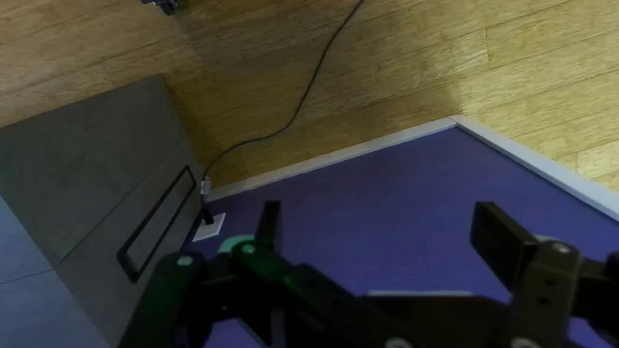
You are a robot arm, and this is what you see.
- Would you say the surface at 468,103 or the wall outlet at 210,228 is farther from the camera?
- The surface at 468,103.
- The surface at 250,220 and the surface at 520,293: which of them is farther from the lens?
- The surface at 250,220.
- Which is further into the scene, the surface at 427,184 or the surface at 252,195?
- The surface at 252,195.
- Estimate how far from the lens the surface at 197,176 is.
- 1.223 m.
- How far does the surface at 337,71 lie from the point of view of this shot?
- 1.148 m.
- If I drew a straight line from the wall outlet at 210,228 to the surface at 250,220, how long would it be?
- 0.132 m.
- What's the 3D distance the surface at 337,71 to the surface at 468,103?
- 0.465 m.
